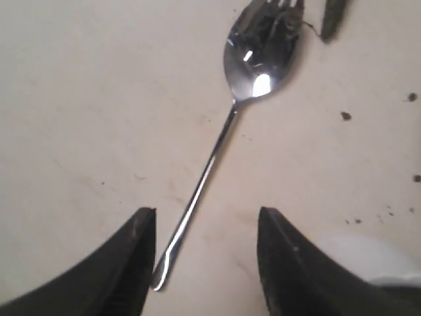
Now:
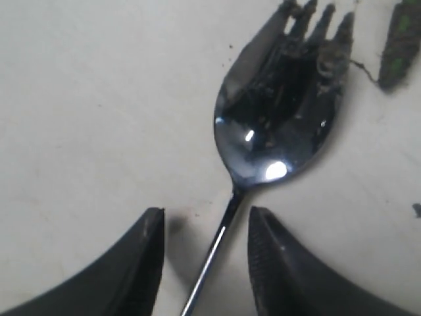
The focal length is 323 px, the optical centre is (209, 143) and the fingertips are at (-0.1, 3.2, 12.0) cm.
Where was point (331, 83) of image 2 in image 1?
[293, 33]
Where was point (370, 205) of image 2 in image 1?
[317, 112]
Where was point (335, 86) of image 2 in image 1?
[295, 35]
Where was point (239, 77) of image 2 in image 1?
[241, 25]
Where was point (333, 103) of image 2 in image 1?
[294, 43]
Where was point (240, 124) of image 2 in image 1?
[242, 49]
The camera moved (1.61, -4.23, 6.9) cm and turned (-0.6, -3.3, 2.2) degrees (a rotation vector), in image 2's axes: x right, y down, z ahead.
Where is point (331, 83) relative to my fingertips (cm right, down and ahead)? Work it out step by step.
Match in image 1: (293, 33)
Lens distortion: small
With the camera's turn undone = (293, 33) rotated by (0.6, 3.3, -2.2) degrees = (309, 24)
Parallax in y = 24 - 83 = -59 px
Pixels from centre = 24 - 143 = -119 px
Depth = (focal length × move down - pixels from centre × move ahead) / parallax = (323 × (-4.23) - (-119) × 6.9) / (-59) = (-1366.29 - (-821.1)) / (-59) = -545.19 / (-59) = 9.2 cm
Right of the camera = (x - centre x) × depth / focal length = (331 - 209) × 9.2 / 323 = 3.5 cm
Down from the camera = (y - centre y) × depth / focal length = (83 - 143) × 9.2 / 323 = -1.7 cm
From the fingertips = (right, down, depth) - fingertips = (3.5, -1.7, 9.2) - (-0.1, 3.2, 12.0) = (3.6, -4.9, -2.8) cm
Between the fingers? no
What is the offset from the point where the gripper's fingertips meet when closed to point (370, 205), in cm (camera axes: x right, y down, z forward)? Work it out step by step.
Match in image 1: (317, 112)
Lens distortion: small
With the camera's turn undone = (317, 112) rotated by (0.6, 3.3, -2.2) degrees = (337, 103)
Parallax in y = 103 - 205 = -102 px
Pixels from centre = 103 - 143 = -40 px
Depth = (focal length × move down - pixels from centre × move ahead) / parallax = (323 × (-4.23) - (-40) × 6.9) / (-102) = (-1366.29 - (-276)) / (-102) = -1090.29 / (-102) = 10.7 cm
Right of the camera = (x - centre x) × depth / focal length = (370 - 209) × 10.7 / 323 = 5.3 cm
Down from the camera = (y - centre y) × depth / focal length = (205 - 143) × 10.7 / 323 = 2.1 cm
From the fingertips = (right, down, depth) - fingertips = (5.3, 2.1, 10.7) - (-0.1, 3.2, 12.0) = (5.4, -1.1, -1.3) cm
Between the fingers? no
